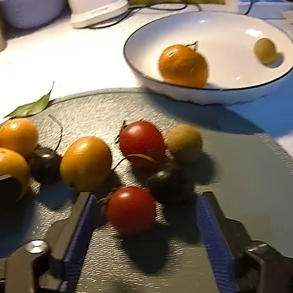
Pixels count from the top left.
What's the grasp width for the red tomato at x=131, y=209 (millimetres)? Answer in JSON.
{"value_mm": 28}
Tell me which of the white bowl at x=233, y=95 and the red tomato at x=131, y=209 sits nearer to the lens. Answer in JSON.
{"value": "red tomato"}
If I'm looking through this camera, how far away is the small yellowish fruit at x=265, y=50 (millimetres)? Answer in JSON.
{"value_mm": 233}
